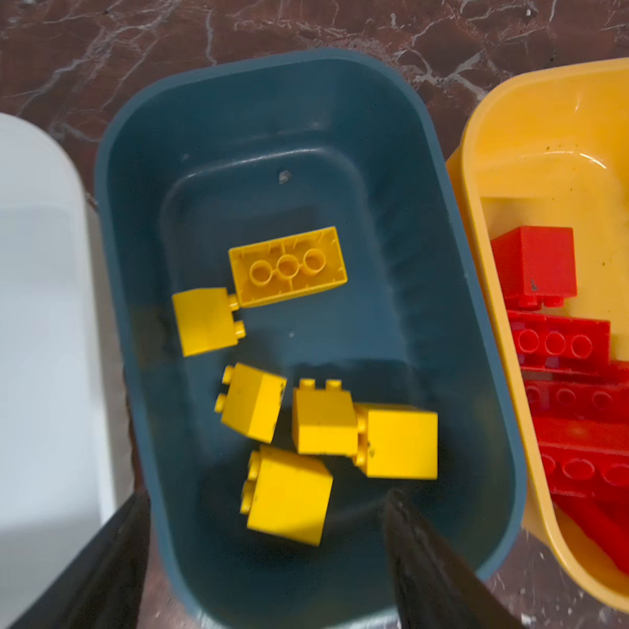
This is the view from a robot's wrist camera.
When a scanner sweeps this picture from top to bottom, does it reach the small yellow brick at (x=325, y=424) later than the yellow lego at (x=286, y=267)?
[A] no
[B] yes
[B]
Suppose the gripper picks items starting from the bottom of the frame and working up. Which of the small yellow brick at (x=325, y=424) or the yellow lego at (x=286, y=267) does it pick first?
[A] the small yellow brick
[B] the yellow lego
[A]
